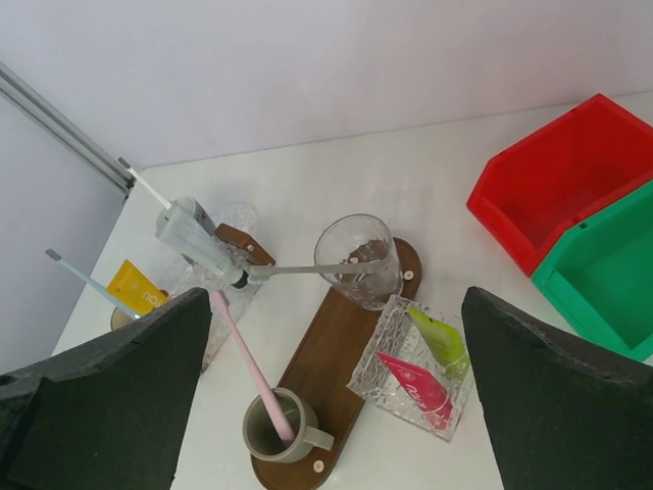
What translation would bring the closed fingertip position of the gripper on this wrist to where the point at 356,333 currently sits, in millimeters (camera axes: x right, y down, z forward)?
(31, 83, 347)

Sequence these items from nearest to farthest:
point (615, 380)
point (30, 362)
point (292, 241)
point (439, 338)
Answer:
point (615, 380), point (439, 338), point (292, 241), point (30, 362)

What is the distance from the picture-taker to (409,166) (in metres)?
0.62

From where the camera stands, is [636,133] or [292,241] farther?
[292,241]

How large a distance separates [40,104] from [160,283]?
1.268 ft

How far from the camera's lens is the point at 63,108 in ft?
2.58

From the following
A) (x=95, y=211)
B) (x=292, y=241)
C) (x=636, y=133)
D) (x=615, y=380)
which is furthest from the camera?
(x=95, y=211)

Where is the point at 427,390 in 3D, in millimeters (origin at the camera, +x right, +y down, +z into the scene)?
(79, 114, 341)

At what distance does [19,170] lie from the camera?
0.76 meters

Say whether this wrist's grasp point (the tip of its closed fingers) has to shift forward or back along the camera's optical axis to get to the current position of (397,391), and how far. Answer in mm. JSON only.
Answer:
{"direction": "forward", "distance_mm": 316}

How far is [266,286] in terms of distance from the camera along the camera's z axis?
2.018ft

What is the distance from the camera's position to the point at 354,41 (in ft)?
1.82

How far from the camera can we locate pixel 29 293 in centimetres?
76.5

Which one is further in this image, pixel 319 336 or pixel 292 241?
pixel 292 241

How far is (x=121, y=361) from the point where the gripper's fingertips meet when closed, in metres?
0.07

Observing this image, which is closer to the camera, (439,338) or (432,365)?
(439,338)

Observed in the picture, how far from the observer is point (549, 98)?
57.2cm

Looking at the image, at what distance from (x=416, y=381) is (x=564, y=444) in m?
0.27

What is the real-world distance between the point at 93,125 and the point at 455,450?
31.31 inches

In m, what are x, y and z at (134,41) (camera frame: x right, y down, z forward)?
(-0.271, -0.287, 0.625)

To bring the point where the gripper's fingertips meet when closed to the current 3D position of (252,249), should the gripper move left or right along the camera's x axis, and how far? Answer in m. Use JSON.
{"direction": "left", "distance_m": 0.099}

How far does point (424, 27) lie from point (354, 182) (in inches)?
8.91

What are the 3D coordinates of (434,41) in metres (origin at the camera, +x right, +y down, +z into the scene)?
(0.132, -0.250, 0.533)

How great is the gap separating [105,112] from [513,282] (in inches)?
28.15

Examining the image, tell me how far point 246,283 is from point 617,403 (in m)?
0.57

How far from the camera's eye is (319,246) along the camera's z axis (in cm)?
46.5

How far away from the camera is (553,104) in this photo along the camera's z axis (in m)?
0.58
